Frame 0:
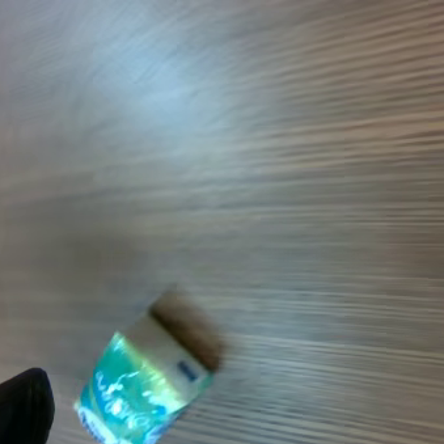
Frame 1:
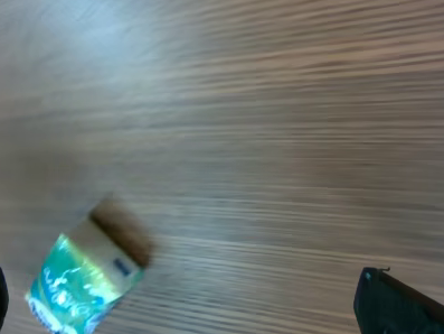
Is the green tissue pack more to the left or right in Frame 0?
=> left
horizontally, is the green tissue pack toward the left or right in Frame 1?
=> left
